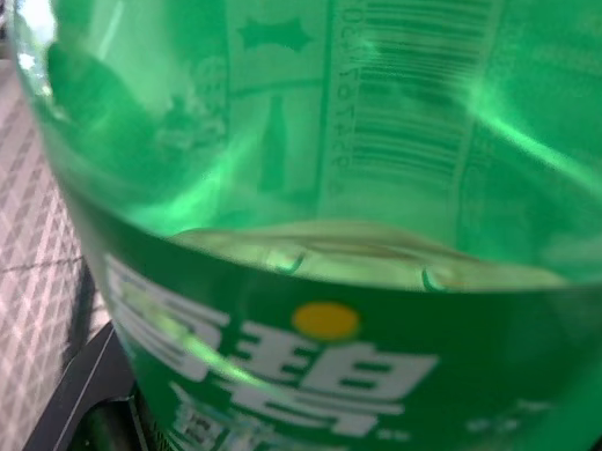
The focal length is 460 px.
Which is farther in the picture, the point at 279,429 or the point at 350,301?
the point at 279,429

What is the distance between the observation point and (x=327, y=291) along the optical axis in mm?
38

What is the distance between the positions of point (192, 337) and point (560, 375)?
0.04m

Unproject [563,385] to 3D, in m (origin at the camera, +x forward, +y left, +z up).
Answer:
(0.050, -0.029, -0.018)

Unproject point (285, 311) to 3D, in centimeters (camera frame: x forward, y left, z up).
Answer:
(4.7, 0.2, -0.9)

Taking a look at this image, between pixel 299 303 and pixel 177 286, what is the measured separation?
0.79 inches

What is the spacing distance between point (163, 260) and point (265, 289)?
0.047ft

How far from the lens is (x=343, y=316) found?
0.04m

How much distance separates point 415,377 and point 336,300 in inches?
0.56

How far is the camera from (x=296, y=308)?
4.2 cm

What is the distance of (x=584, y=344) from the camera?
0.05m

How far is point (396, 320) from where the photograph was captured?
3.9 centimetres

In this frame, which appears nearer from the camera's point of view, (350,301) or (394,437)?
(350,301)

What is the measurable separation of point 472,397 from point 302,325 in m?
0.02

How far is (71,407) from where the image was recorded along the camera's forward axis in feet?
0.20

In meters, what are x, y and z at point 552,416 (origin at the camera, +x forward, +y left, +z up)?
(0.054, -0.030, -0.023)

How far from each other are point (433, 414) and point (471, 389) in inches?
0.45

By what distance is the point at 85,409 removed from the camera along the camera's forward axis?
60mm

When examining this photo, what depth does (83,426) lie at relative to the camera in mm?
59

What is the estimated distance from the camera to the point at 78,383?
6.4cm
